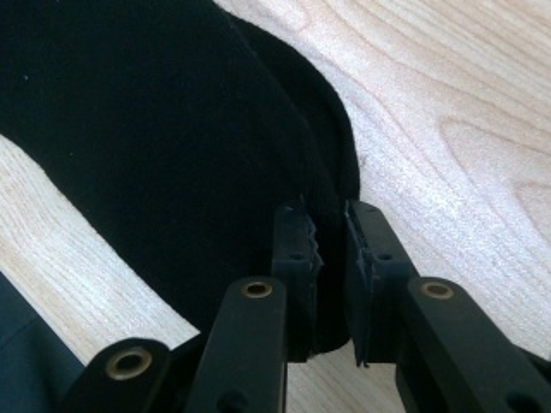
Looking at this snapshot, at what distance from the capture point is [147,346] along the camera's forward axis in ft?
0.192

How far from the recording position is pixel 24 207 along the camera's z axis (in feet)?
0.446

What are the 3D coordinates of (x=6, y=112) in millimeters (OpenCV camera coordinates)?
(-93, -32, 133)

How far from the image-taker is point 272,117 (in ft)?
0.350

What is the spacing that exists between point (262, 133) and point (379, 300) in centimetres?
6.0

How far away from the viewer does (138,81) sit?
0.404ft

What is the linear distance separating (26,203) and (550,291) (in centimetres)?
17.1

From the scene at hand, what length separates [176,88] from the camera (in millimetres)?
119

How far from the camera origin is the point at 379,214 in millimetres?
87

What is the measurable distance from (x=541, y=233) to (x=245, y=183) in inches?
3.43

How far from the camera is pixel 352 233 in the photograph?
0.272 ft

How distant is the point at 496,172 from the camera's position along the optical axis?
0.108 meters

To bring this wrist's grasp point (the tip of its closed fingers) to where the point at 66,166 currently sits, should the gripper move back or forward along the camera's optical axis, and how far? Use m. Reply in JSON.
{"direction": "forward", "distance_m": 0.020}

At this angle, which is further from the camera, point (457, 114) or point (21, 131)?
point (21, 131)

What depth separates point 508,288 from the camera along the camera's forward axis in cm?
10.5

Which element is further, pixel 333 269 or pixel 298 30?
pixel 298 30

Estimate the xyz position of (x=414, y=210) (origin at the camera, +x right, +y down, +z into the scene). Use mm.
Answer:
(42, 1, 111)

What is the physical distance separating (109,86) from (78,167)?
0.029 m

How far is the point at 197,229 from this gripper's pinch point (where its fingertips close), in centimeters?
3.8

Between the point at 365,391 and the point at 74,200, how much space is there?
11.4 cm

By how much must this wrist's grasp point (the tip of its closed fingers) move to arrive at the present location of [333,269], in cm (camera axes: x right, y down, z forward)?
(0.0, 1.0, -1.6)

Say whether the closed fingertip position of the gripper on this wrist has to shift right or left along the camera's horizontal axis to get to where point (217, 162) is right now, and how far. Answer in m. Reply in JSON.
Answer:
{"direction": "left", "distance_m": 0.032}

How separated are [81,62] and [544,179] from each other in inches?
6.01

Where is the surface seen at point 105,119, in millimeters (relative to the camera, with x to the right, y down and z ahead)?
(-56, -29, 125)

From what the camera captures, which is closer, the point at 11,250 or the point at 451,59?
the point at 451,59
